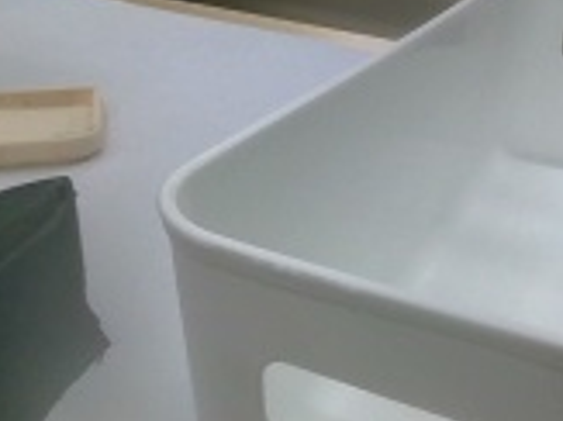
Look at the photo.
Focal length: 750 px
Q1. the depth at the point at x=322, y=319, in inches?
A1. 4.8

Q2. the depth at the point at x=509, y=405, in inches?
A2. 4.4

Q3. the depth at the point at x=392, y=250, in inches?
A3. 10.4

Q4. the depth at the point at x=202, y=67, in inches?
A4. 19.6

Q5. the depth at the point at x=357, y=246, in inches?
A5. 9.2

Q6. the depth at the point at x=378, y=391, in inches?
A6. 4.9

Q7. How far is it from the point at x=378, y=391 over to the point at x=322, y=319, in inches?
A7. 0.6

